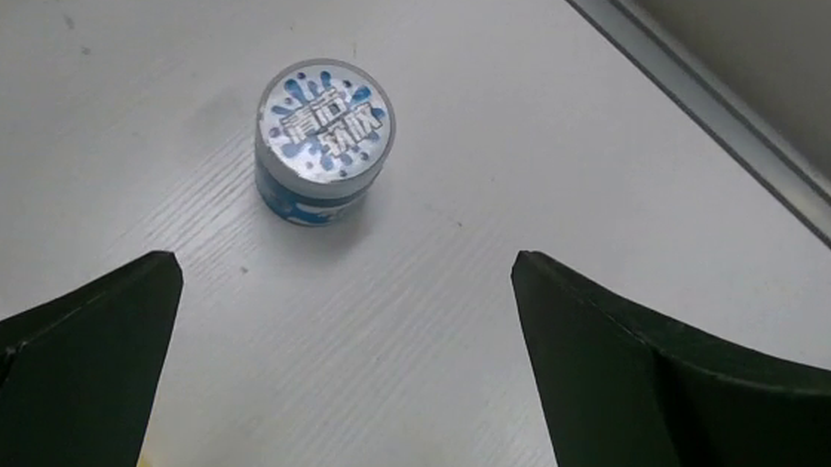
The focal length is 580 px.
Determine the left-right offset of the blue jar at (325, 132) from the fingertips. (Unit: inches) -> 0.5 inches to the left to line up with the blue jar at (325, 132).
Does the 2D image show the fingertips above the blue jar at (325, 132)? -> No.
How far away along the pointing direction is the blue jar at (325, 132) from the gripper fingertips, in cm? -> 10.7 centimetres forward.
